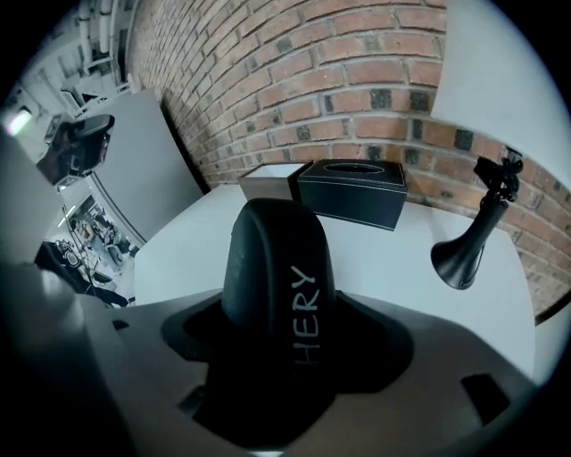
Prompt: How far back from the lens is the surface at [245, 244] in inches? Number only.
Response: 3.6

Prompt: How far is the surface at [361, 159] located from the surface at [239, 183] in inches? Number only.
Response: 13.8

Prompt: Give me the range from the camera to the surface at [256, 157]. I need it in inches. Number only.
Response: 18.6

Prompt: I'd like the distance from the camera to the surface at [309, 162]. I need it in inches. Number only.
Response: 13.2

